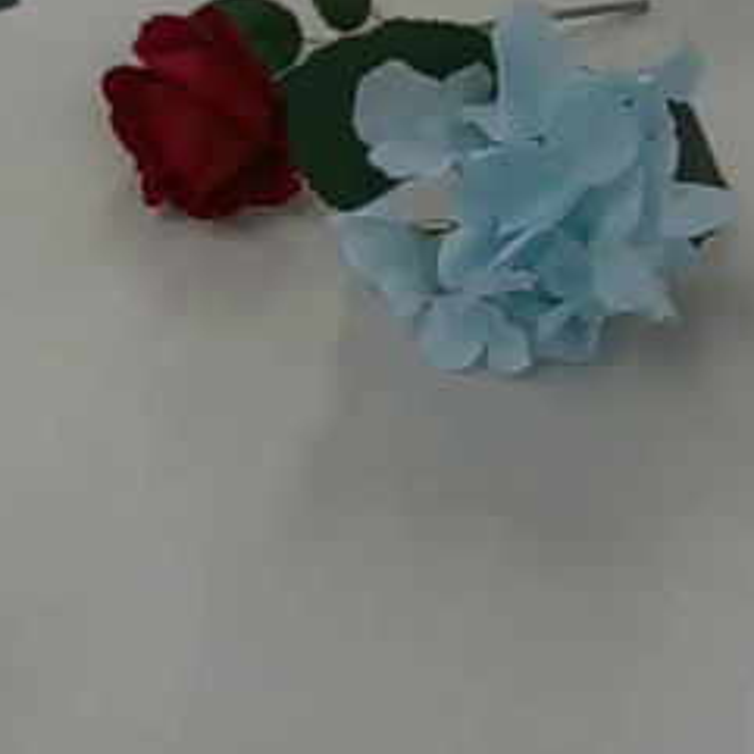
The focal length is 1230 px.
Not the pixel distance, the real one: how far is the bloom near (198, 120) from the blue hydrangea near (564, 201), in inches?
Roughly 6 inches.
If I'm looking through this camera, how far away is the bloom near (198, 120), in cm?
Roughly 49 centimetres.
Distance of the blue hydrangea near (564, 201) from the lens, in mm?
Roughly 422 millimetres.
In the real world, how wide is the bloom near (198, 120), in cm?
Roughly 7 centimetres.
